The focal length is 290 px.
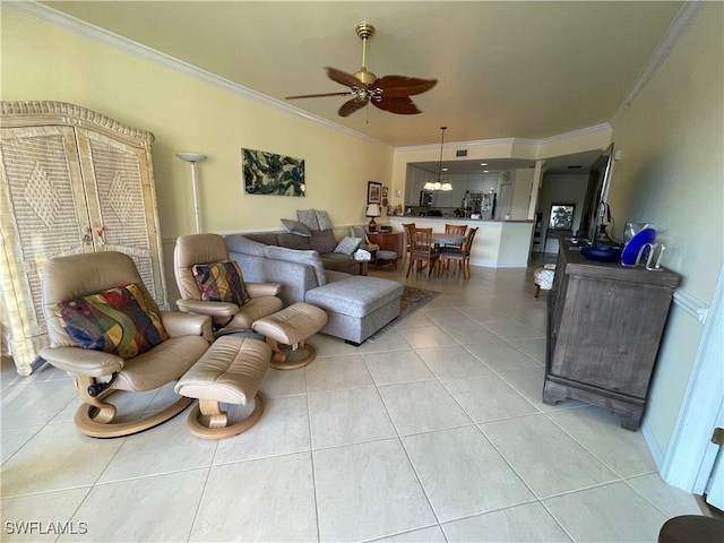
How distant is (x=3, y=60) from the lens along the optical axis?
215 centimetres

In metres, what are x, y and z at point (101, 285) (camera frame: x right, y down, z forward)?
(-1.67, 0.09, 1.86)

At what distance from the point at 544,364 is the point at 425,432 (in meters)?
1.38

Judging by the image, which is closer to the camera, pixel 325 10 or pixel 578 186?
pixel 325 10

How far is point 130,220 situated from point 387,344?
2612 mm

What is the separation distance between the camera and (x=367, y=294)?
2.78m

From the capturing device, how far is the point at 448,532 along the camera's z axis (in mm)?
1180

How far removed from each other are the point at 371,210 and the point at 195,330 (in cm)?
465

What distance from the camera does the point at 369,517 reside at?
1227mm

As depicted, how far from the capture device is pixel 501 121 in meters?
4.76

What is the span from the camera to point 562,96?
3.70m

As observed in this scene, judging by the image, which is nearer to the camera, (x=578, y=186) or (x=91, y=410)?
(x=91, y=410)

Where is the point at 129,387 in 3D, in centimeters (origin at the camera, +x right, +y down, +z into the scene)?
(-124, 62, 155)

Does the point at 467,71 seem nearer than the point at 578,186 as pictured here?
Yes

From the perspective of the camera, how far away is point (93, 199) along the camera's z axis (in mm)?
2371

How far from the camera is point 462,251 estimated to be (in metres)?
5.45

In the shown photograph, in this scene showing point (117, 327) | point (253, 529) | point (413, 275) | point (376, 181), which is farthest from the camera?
point (376, 181)

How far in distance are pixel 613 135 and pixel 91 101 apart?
663cm

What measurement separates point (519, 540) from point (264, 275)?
9.47 ft

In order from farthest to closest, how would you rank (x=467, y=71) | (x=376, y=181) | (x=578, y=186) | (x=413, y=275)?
(x=578, y=186) → (x=376, y=181) → (x=413, y=275) → (x=467, y=71)

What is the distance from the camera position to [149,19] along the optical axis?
7.77ft

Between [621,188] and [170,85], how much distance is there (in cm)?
524

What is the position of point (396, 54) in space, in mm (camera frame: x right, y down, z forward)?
(331, -2081, 2791)
